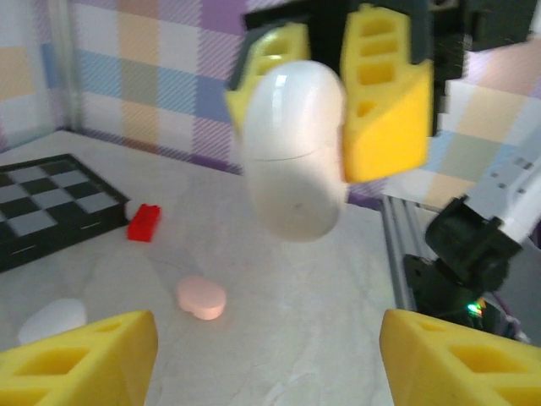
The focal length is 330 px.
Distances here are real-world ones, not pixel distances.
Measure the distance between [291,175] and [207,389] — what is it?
0.978 ft

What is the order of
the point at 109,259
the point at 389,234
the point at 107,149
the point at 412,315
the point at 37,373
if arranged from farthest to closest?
the point at 107,149 > the point at 389,234 > the point at 109,259 > the point at 412,315 > the point at 37,373

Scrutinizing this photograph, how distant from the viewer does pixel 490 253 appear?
13.95 inches

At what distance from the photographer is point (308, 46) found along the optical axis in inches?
5.37

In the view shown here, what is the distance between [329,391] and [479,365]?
298mm

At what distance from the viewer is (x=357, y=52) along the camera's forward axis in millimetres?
104

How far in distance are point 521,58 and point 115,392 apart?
0.737 metres

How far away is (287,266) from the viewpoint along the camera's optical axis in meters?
0.471

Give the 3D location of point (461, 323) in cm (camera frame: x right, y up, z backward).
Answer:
(24.6, -15.0, -41.3)

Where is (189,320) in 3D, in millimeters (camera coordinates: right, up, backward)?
(-84, -129, -367)

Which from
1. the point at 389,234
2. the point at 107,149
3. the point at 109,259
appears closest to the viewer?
the point at 109,259

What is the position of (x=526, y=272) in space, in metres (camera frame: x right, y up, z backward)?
(0.444, -0.117, -0.560)

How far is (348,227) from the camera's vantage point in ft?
1.933

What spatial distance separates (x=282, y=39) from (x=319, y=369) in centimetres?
32.3

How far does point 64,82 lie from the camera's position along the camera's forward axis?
2.380ft

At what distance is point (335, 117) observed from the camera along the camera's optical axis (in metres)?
0.084

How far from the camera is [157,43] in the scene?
0.676m

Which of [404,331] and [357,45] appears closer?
[404,331]

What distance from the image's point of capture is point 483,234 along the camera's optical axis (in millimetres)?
350

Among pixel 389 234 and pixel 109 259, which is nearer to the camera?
pixel 109 259

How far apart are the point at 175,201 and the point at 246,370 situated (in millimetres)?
321

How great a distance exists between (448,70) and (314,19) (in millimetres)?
62

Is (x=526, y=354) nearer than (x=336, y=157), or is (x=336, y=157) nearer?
(x=526, y=354)
